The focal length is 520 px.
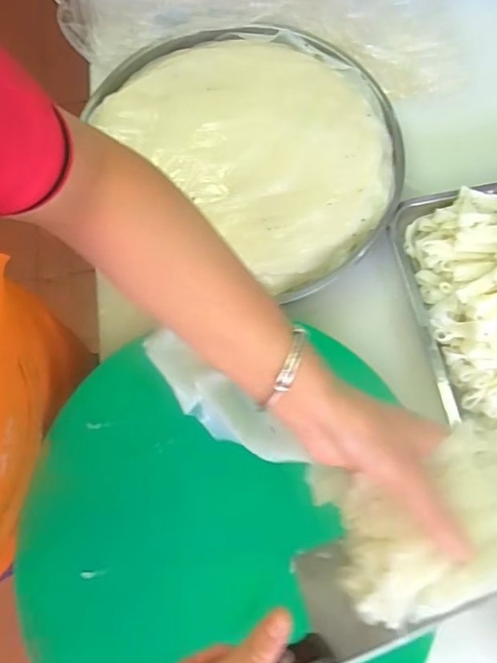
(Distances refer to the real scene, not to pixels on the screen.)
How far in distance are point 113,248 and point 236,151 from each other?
1.009 feet

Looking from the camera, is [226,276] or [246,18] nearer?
[226,276]

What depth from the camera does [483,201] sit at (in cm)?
61.0

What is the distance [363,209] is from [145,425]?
13.63 inches

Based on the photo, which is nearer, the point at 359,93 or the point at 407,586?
the point at 407,586

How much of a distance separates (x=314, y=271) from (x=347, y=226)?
0.066 metres

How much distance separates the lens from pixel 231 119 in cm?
61.5

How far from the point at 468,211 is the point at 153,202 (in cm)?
41.4

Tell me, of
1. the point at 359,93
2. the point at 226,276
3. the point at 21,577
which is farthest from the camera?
the point at 359,93

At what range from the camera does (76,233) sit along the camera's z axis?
0.357 m

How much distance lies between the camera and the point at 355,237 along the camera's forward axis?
2.027ft

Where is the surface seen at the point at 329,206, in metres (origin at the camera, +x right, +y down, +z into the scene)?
(0.097, -0.153, 0.598)

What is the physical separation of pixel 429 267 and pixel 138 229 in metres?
0.408

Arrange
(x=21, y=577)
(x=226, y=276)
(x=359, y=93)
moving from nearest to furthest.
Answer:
(x=226, y=276) → (x=21, y=577) → (x=359, y=93)

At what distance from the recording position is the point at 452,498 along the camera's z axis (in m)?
0.411

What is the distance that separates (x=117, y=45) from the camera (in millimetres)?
665

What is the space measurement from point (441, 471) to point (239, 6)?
61.4 centimetres

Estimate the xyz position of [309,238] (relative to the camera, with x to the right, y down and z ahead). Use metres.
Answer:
(0.072, -0.114, 0.598)

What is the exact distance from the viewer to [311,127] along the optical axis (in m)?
0.624

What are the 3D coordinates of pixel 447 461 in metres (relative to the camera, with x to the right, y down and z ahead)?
(0.150, 0.089, 0.421)

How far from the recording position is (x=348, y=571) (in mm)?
412

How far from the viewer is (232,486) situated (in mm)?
563

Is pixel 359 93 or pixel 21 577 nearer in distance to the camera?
pixel 21 577
